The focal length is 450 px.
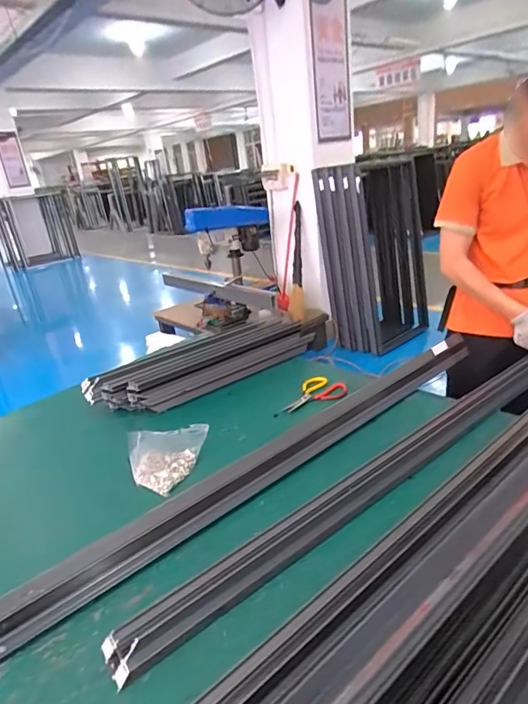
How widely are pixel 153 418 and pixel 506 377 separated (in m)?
0.99

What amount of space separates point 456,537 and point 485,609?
102mm

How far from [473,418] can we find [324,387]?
406mm

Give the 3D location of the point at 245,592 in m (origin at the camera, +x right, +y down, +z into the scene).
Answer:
(-0.030, 0.386, 0.722)

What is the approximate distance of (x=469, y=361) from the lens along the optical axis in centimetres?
146.4

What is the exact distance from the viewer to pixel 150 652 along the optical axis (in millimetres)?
632

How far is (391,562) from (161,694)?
1.243ft

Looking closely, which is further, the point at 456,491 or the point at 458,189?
the point at 458,189

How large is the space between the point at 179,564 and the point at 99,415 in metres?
0.62

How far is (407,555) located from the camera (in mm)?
725

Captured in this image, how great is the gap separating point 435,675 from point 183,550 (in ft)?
1.49

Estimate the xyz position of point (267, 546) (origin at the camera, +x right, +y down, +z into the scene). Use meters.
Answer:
(0.006, 0.329, 0.762)

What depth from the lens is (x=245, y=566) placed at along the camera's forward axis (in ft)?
2.40

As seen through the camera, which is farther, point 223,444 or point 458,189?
point 458,189

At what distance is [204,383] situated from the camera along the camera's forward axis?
1.36 meters

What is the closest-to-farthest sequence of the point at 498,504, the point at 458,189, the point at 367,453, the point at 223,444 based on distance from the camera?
the point at 498,504 → the point at 367,453 → the point at 223,444 → the point at 458,189

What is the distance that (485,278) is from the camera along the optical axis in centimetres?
140.6

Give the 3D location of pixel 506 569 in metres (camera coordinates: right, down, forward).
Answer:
(0.346, 0.311, 0.641)

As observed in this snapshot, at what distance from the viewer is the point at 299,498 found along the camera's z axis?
889 millimetres

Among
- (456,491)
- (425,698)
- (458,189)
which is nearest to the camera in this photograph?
(425,698)

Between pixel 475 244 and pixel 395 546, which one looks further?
pixel 475 244

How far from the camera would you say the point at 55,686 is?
624 mm

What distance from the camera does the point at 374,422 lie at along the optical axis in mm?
1145
